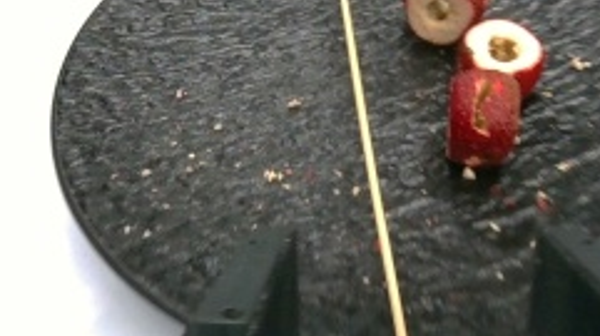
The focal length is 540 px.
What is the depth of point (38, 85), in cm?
20.3
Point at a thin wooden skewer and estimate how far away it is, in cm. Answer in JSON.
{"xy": [357, 73], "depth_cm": 19.5}
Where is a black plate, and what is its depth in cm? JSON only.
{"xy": [210, 43], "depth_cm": 19.8}
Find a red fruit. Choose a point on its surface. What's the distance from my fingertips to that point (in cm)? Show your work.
Where the fingertips would meet: pixel (405, 272), depth ≈ 11.4 cm
Red fruit: pixel (484, 90), depth ≈ 16.2 cm
Forward = object depth − fingertip depth = 16.2 − 11.4 = 4.8 cm
Right of the fingertips ≈ 2.8 cm
Down from the fingertips ≈ -5.1 cm
Total distance = √(forward² + right² + down²) = √(4.8² + 2.8² + (-5.1)²) = 7.5 cm
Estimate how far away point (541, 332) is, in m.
0.099
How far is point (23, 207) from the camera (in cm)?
17.4
